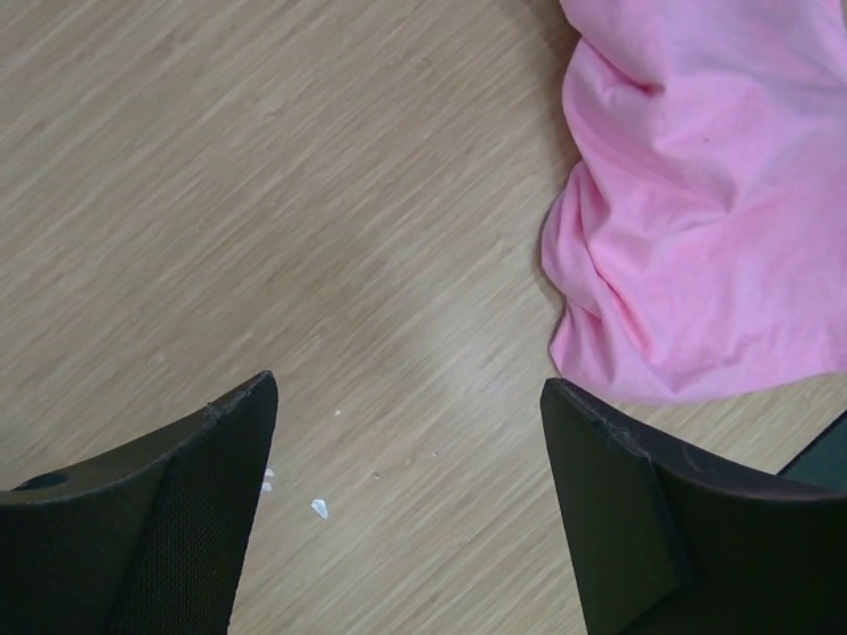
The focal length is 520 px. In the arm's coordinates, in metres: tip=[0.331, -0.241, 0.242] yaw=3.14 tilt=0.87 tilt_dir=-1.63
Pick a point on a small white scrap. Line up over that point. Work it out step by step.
Small white scrap: at (319, 503)
Going straight down, the gripper lands at: (395, 344)
Gap right in the image ~ -0.055 m
Gap up in the image ~ -0.115 m
Image right, in the arm's axes = (cos(yaw), sin(yaw)) = (cos(3.14), sin(3.14)) = (-1.000, 0.002)
Image up, in the arm's axes = (-sin(yaw), cos(yaw)) = (-0.002, -1.000)
Move = gap right * image right + gap up * image up = -0.055 * (-1.000, 0.002) + (-0.115) * (-0.002, -1.000) = (0.055, 0.115) m
Goal = tip + move = (0.331, -0.241) + (0.055, 0.115) = (0.386, -0.126) m
Length of the move = sqrt(0.055**2 + 0.115**2) = 0.127 m
Already lined up (within 0.02 m)? 0.127 >= 0.02, so no
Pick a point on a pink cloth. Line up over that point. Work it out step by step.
Pink cloth: at (695, 241)
Going straight down, the gripper lands at: (395, 344)
Gap right in the image ~ 0.221 m
Gap up in the image ~ 0.074 m
Image right, in the arm's axes = (cos(yaw), sin(yaw)) = (cos(3.14), sin(3.14)) = (-1.000, 0.002)
Image up, in the arm's axes = (-sin(yaw), cos(yaw)) = (-0.002, -1.000)
Move = gap right * image right + gap up * image up = 0.221 * (-1.000, 0.002) + 0.074 * (-0.002, -1.000) = (-0.221, -0.074) m
Goal = tip + move = (0.331, -0.241) + (-0.221, -0.074) = (0.110, -0.315) m
Length of the move = sqrt((-0.221)**2 + (-0.074)**2) = 0.233 m
Already lined up (within 0.02 m)? 0.233 >= 0.02, so no
